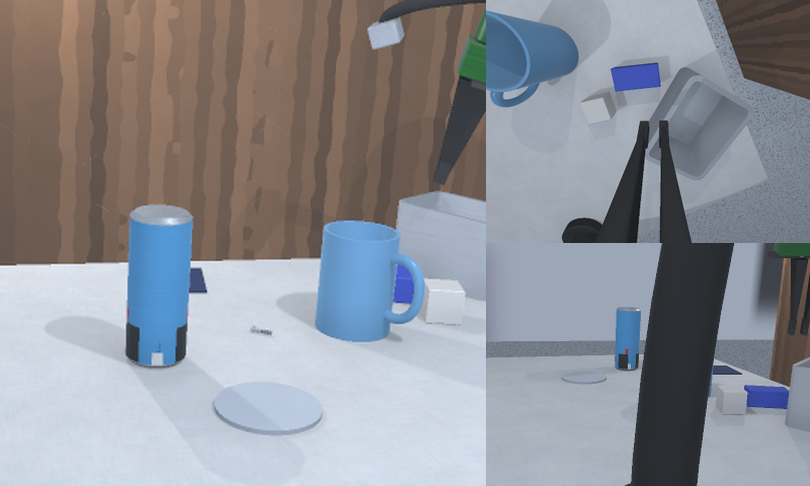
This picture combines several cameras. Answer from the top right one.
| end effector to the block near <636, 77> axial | 101 mm |
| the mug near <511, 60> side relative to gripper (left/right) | Left |
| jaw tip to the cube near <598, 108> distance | 124 mm |
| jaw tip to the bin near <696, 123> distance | 155 mm |
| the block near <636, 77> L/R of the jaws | Left |
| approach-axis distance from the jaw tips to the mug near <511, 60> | 91 mm |
